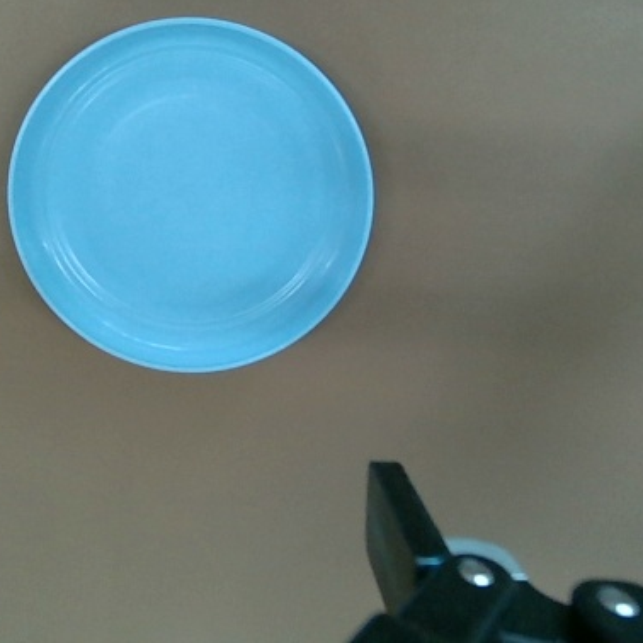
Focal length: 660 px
Prompt: What's the along-axis gap between the gripper tips and the blue plate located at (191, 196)? (Unit: millimetres)
Response: 221

Prompt: Which direction, up or down in its own view, must the hand go to point right at the blue plate?
Response: up

